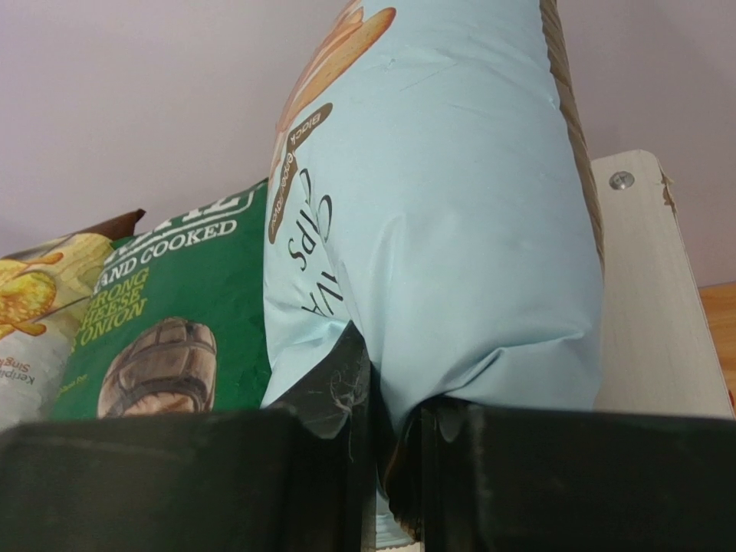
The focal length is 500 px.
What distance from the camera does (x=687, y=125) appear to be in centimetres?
37.7

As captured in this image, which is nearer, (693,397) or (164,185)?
(693,397)

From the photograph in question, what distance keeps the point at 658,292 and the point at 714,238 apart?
34.7 centimetres

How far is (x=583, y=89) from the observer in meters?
0.367

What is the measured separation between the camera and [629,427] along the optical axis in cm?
3.2

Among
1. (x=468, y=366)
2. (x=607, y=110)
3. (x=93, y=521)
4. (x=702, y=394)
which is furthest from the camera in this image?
(x=607, y=110)

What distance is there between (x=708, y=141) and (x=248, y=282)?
1.253ft

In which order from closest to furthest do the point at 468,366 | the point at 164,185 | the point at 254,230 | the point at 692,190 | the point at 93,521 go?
1. the point at 93,521
2. the point at 468,366
3. the point at 254,230
4. the point at 692,190
5. the point at 164,185

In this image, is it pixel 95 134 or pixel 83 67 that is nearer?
pixel 83 67

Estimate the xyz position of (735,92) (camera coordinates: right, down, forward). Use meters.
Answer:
(0.279, -0.140, 0.351)

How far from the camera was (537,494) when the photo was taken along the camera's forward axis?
1.18 inches

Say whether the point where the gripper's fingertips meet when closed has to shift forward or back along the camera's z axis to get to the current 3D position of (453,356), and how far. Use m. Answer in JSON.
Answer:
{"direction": "back", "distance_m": 0.064}

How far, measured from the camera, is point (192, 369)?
0.247 meters

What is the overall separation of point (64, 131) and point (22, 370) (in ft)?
0.795

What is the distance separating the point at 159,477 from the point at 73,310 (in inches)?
14.91

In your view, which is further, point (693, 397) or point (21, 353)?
point (21, 353)

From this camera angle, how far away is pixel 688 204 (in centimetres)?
43.9

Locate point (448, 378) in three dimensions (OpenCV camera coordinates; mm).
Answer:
(14, 18, 86)

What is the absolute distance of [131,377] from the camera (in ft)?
0.851

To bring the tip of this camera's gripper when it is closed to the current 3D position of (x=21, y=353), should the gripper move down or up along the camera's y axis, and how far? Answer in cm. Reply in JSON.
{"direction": "down", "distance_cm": 3.2}

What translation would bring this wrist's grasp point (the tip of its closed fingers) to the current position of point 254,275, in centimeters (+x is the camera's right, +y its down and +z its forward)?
(-7.0, -1.7, 11.8)

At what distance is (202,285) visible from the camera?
0.277 metres

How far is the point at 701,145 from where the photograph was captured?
1.277 ft

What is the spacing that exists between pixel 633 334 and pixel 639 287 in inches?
0.91

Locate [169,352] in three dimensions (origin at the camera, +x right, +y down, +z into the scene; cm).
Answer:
(-10.0, 3.9, 25.9)

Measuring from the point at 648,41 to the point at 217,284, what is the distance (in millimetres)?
333

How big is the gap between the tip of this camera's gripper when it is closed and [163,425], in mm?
117
